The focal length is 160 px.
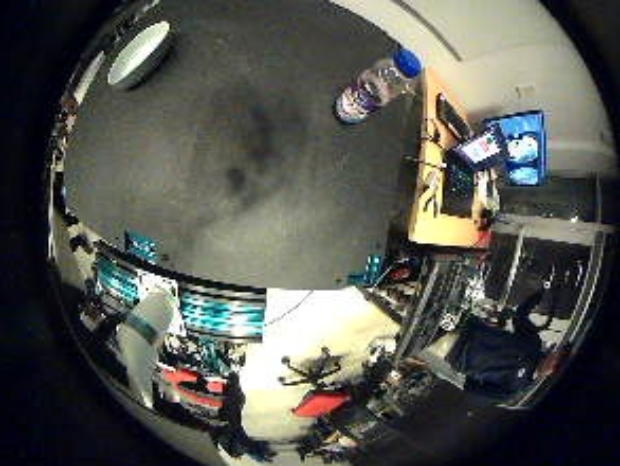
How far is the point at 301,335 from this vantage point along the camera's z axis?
1.36m

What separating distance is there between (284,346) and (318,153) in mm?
1603

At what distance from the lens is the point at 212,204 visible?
0.862 ft

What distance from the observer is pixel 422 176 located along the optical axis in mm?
412

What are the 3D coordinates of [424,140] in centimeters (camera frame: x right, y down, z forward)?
(38.3, -29.6, 39.8)

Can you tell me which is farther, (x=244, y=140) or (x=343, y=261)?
(x=343, y=261)

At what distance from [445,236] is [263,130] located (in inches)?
28.39

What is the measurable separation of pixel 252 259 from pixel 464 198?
2.873 ft

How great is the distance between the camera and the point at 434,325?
19.22 inches

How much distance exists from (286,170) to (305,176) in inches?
1.54

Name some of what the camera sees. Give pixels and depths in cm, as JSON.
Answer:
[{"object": "bottle", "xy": [375, 90], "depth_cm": 15.9}, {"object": "orange desk", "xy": [445, 229], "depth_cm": 51.3}, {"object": "dark round table", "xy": [225, 195], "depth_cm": 26.6}]

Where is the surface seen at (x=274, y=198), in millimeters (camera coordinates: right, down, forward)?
(-67, -63, 292)

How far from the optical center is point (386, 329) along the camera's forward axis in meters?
1.74

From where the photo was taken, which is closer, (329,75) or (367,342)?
(329,75)

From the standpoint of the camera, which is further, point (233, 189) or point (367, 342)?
point (367, 342)

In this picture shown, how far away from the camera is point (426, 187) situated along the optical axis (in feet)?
1.32

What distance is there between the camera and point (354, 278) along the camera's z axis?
1.270ft

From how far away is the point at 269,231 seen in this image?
30.3 cm
